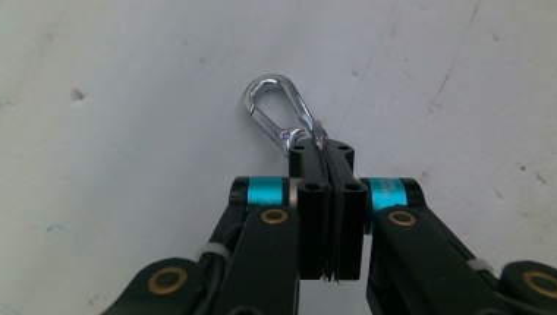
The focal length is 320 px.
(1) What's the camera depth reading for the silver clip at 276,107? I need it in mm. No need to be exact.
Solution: 141
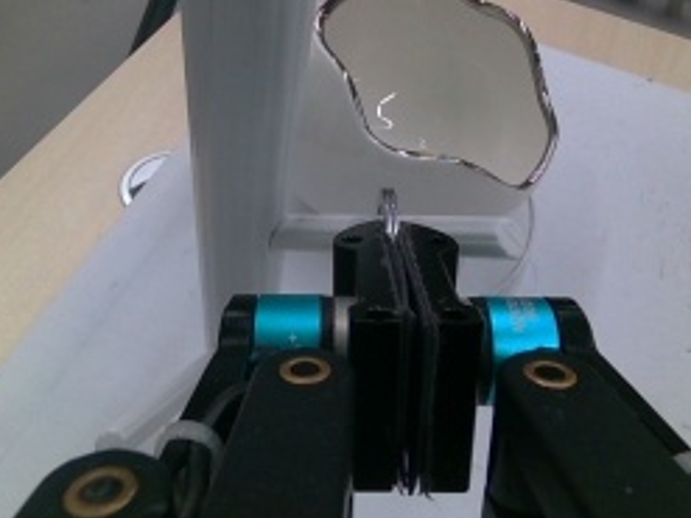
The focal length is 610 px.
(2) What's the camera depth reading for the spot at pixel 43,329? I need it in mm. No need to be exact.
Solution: 249
